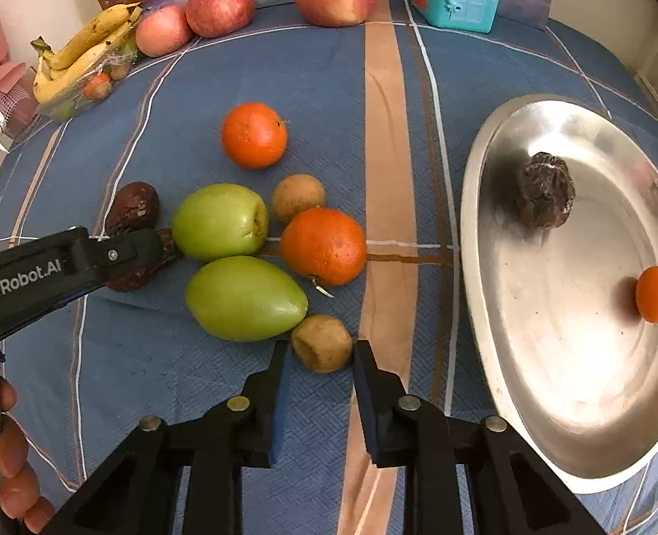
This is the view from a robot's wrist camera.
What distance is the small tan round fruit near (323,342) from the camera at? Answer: 0.115 m.
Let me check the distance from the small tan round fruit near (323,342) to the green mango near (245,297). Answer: 0.036 m.
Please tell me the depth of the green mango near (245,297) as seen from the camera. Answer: 0.109 m.
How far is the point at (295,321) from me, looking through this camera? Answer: 0.116 m.
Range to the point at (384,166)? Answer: 0.149 m.
